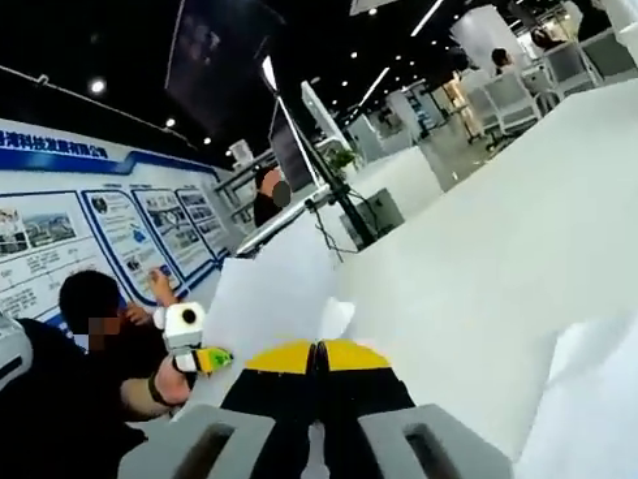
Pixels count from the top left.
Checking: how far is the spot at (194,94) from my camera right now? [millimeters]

Approx. 793 mm.

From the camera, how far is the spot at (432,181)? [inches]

Approx. 74.6 in.

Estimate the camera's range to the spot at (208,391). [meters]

Approx. 0.337 m.

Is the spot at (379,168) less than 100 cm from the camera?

No.

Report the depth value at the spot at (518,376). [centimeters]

Approx. 12.7 cm.

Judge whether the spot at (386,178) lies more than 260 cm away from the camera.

No.

